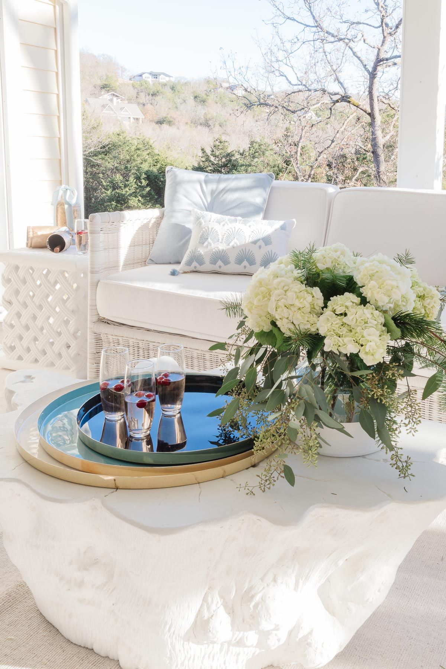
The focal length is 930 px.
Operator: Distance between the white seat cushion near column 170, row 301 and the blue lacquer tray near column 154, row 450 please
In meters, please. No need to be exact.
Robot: roughly 1.2 m
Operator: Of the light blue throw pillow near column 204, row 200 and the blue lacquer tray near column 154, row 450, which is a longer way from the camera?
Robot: the light blue throw pillow
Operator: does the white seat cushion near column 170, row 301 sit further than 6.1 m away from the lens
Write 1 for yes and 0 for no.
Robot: 0
